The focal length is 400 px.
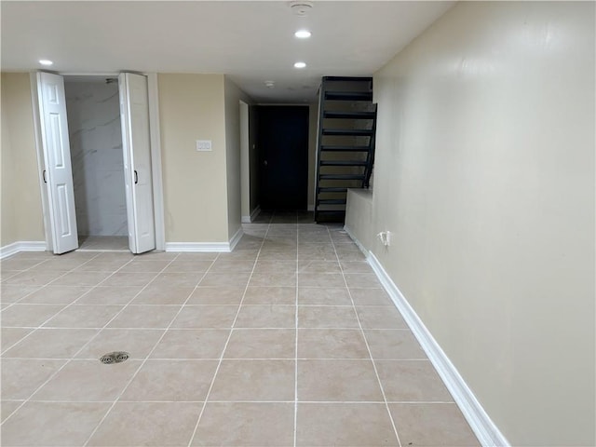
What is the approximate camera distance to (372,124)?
564 centimetres

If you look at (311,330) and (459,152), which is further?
(311,330)

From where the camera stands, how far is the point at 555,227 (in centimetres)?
133

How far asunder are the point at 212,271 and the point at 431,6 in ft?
10.1

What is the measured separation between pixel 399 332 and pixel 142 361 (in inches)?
67.4

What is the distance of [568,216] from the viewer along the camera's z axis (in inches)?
49.9

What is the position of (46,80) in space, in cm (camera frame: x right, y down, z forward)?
(-280, -159, 448)

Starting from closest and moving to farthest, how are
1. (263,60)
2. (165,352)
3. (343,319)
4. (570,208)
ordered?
(570,208) < (165,352) < (343,319) < (263,60)

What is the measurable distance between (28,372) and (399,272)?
2628mm

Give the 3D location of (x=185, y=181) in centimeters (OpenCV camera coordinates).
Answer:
(-134, -51, 482)

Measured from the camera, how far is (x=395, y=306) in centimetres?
330

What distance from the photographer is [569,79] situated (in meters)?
1.28

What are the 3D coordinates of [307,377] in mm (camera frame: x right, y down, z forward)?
(56, 881, 2303)

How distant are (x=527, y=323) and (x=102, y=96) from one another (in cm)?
569

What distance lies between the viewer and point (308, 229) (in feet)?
20.7

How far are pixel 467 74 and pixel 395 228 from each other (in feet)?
5.33

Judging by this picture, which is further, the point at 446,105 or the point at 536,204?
the point at 446,105

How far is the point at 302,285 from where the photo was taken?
381 cm

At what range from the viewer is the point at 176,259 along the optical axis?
4660mm

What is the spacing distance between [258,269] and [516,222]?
3.05m

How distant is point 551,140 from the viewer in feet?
4.47

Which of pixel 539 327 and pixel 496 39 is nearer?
pixel 539 327

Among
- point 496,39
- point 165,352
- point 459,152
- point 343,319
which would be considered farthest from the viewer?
point 343,319
